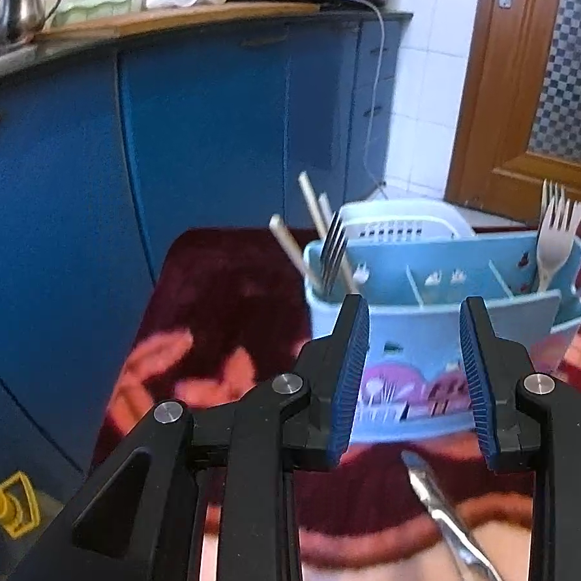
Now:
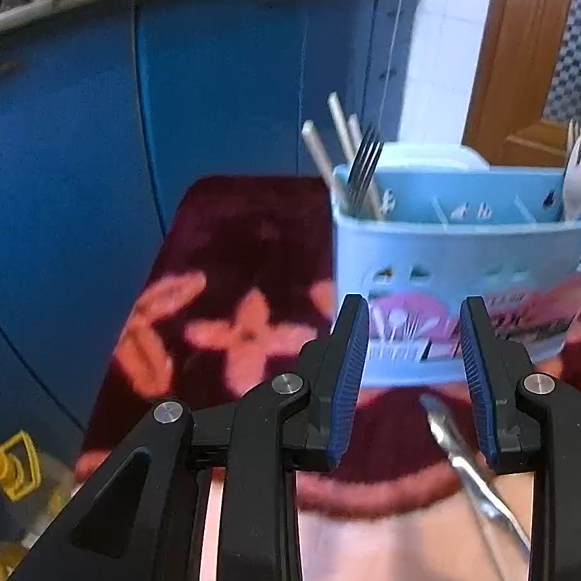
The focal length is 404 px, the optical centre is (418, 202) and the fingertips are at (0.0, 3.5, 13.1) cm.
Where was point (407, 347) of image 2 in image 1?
[386, 409]
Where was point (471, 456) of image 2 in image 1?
[450, 509]
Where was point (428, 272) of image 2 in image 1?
[400, 346]
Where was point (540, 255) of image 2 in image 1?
[511, 324]
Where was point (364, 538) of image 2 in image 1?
out of view
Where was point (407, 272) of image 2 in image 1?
[380, 346]
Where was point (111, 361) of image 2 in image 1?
[106, 416]
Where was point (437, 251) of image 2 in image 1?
[408, 328]
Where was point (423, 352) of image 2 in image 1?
[402, 413]
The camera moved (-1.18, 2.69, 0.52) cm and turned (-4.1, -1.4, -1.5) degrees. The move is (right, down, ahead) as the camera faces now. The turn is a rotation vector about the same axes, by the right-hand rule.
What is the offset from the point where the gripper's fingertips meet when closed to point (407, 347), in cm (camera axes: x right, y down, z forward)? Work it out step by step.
Same point in image 1: (386, 409)
Lens distortion: too large to triangulate
Estimated depth ~ 24.9 cm
Right of the camera ~ -0.7 cm
Down from the camera ~ 9.4 cm
Offset = (right, down, depth) - fingertips = (-0.7, 9.4, 24.9) - (0.0, 3.5, 13.1) = (-0.7, 5.9, 11.8) cm
Between the fingers? no
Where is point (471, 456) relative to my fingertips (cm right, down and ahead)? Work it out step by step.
Same point in image 1: (450, 509)
Lens distortion: too large to triangulate
Estimated depth ~ 21.4 cm
Right of the camera ~ 3.3 cm
Down from the camera ~ 15.9 cm
Offset = (right, down, depth) - fingertips = (3.3, 15.9, 21.4) - (0.0, 3.5, 13.1) = (3.3, 12.4, 8.3) cm
Between the fingers? no
